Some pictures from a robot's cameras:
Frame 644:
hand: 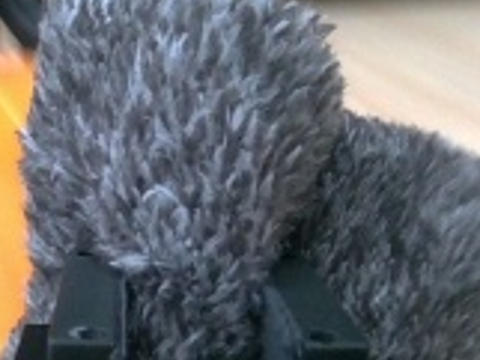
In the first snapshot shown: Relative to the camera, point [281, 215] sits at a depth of nine centimetres.
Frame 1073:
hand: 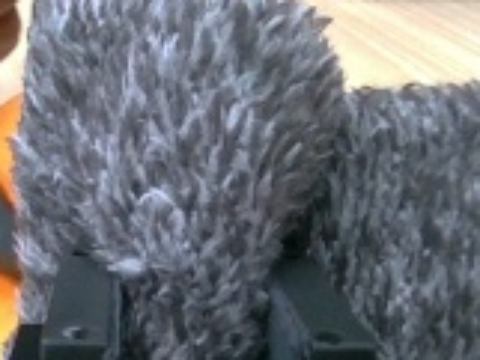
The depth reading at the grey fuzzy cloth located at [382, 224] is ten centimetres.
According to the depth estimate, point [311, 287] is eight centimetres from the camera.
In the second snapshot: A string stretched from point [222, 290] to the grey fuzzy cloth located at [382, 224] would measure three centimetres.
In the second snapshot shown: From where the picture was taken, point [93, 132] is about eight centimetres away.
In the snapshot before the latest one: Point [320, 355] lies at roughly seven centimetres from the camera.
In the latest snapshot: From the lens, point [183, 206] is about eight centimetres away.
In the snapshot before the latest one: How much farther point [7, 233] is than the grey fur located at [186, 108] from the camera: six centimetres.
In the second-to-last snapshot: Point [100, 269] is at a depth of nine centimetres.
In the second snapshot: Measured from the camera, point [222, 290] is eight centimetres away.
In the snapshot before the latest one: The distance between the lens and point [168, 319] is eight centimetres.
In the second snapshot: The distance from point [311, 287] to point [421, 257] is two centimetres.
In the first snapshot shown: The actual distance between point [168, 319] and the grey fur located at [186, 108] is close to three centimetres.
